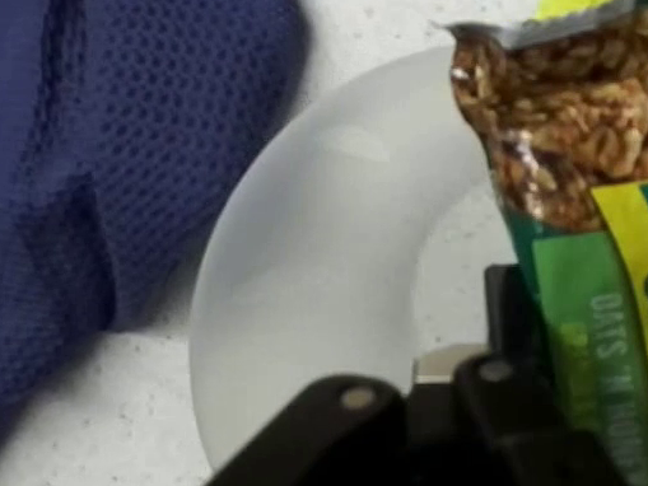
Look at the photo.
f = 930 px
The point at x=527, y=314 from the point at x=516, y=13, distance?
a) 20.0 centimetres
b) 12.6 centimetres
a)
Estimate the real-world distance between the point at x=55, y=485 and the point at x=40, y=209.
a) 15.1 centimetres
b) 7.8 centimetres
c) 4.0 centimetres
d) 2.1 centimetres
a)
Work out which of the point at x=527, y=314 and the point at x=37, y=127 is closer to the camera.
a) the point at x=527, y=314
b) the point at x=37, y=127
a)
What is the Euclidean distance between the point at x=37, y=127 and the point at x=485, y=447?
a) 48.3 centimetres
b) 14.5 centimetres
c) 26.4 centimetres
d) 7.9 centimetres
c)
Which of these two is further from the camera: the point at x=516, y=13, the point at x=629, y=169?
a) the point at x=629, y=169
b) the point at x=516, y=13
b)
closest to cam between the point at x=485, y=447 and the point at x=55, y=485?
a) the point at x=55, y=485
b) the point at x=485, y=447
b)
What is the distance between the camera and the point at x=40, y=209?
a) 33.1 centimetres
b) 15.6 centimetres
a)
